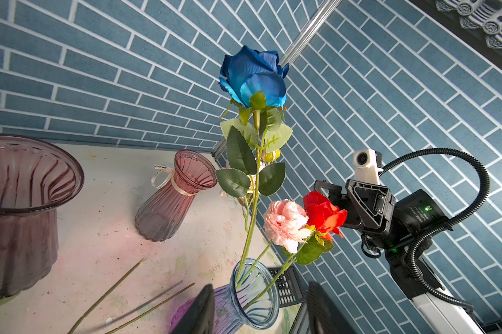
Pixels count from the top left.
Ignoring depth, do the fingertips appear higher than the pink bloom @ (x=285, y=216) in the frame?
No.

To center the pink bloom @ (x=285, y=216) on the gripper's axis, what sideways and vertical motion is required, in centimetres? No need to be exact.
Right: 4 centimetres and down: 8 centimetres.

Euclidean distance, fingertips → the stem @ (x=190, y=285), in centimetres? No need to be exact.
Approx. 45 centimetres.

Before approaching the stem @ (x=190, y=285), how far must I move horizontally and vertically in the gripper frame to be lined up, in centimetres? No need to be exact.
Left: 17 centimetres and down: 33 centimetres.

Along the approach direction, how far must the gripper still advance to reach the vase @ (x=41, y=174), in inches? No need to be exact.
Approx. 6 inches.

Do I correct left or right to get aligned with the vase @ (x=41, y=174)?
Left.

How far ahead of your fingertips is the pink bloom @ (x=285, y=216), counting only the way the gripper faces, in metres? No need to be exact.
Approx. 0.17 metres.

